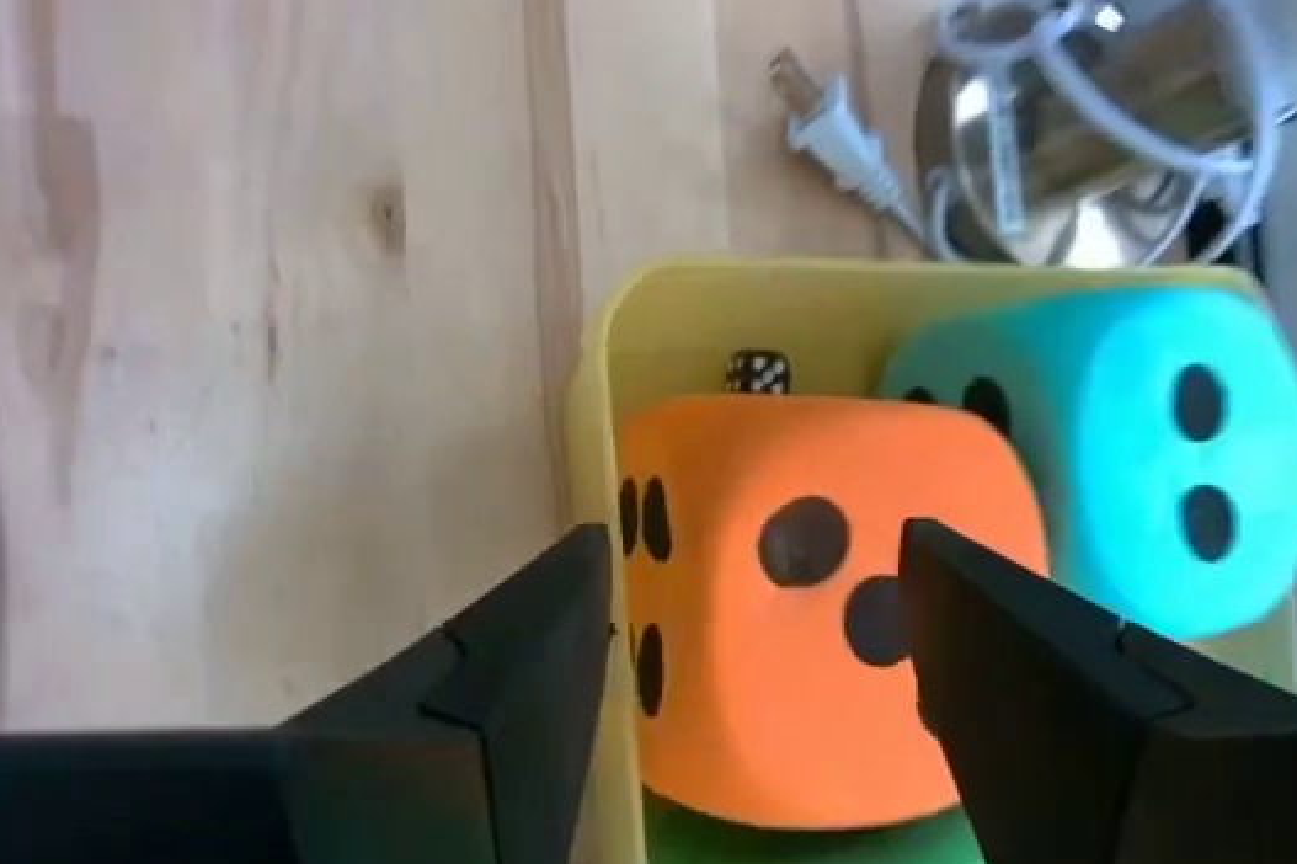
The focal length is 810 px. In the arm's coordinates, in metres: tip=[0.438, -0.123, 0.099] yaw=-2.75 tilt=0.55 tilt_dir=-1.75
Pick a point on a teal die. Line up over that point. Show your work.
Teal die: pixel (1121, 461)
Spot straight below the gripper: (688, 556)
Offset right in the image ≈ 0.096 m
Offset up in the image ≈ 0.019 m
Image right, in the arm's axes = (cos(yaw), sin(yaw)) = (cos(-2.75), sin(-2.75)) = (-0.924, -0.382)
Image up, in the arm's axes = (-sin(yaw), cos(yaw)) = (0.382, -0.924)
Move = offset right · image right + offset up · image up = 0.096 · (-0.924, -0.382) + 0.019 · (0.382, -0.924) = (-0.081, -0.054) m
Goal = tip + move = (0.438, -0.123) + (-0.081, -0.054) = (0.357, -0.177) m
Length of the move = √((-0.081)² + (-0.054)²) = 0.097 m
Lined up to begin with (within 0.02 m)? 0.097 ≥ 0.02, so no
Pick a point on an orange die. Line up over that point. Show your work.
Orange die: pixel (801, 611)
Spot straight below the gripper: (688, 556)
Offset right in the image ≈ 0.020 m
Offset up in the image ≈ -0.010 m
Image right, in the arm's axes = (cos(yaw), sin(yaw)) = (cos(-2.75), sin(-2.75)) = (-0.924, -0.382)
Image up, in the arm's axes = (-sin(yaw), cos(yaw)) = (0.382, -0.924)
Move = offset right · image right + offset up · image up = 0.020 · (-0.924, -0.382) + (-0.010) · (0.382, -0.924) = (-0.022, 0.002) m
Goal = tip + move = (0.438, -0.123) + (-0.022, 0.002) = (0.416, -0.121) m
Length of the move = √((-0.022)² + 0.002²) = 0.022 m
Lined up to begin with (within 0.02 m)? 0.022 ≥ 0.02, so no
